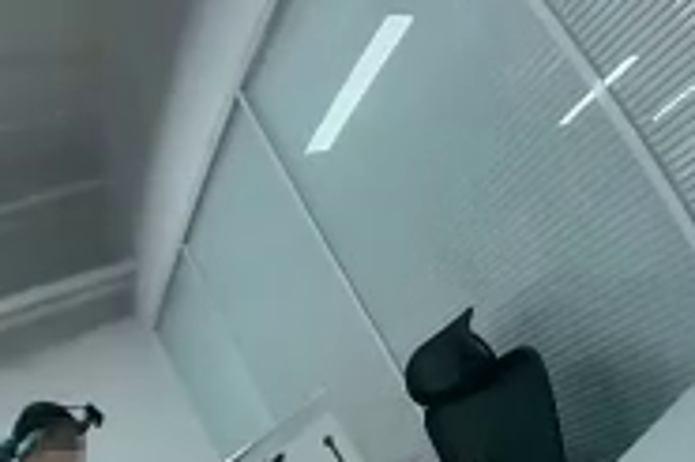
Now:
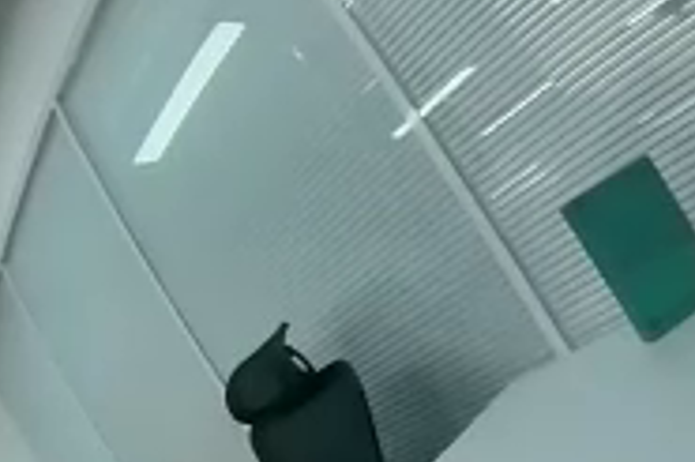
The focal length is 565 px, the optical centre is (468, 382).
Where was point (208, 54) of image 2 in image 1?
[379, 45]
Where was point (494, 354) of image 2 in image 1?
[684, 347]
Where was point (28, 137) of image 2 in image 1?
[211, 125]
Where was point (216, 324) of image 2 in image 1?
[396, 307]
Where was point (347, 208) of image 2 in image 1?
[535, 195]
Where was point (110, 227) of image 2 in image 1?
[292, 211]
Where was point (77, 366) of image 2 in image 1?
[252, 342]
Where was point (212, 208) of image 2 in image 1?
[395, 194]
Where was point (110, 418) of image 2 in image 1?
[282, 393]
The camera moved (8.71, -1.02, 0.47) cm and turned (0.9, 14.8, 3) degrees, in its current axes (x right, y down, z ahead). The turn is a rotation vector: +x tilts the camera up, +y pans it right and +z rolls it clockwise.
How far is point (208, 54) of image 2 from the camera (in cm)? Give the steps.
Match in image 1: (379, 45)
Lens distortion: too large to triangulate
Estimated depth ≈ 134.3 cm
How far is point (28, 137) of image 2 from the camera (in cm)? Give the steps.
Match in image 1: (211, 125)
Lens distortion: too large to triangulate
Estimated depth ≈ 182.2 cm
